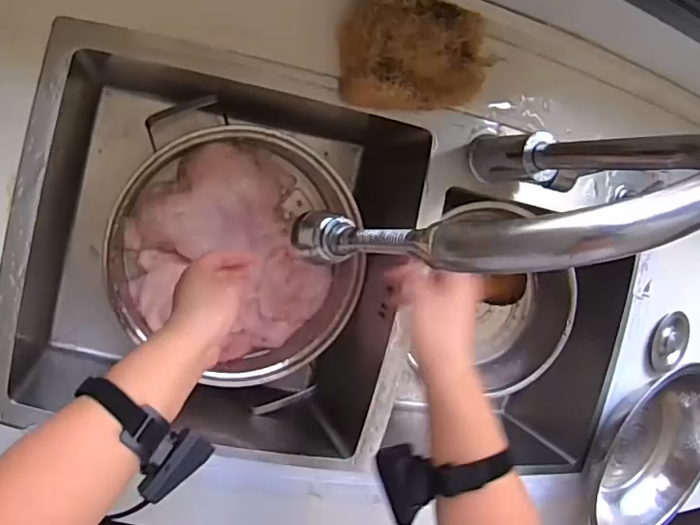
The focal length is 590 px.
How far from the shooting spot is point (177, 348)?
17.17 inches

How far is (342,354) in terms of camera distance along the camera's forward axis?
71.2cm

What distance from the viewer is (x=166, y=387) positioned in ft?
1.383

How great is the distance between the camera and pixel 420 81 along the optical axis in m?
0.535

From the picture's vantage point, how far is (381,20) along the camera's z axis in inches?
19.44

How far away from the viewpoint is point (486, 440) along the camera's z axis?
0.453 metres

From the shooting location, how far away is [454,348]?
0.476 metres

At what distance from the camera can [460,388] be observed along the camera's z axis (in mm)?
461

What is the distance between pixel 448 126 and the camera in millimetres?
593
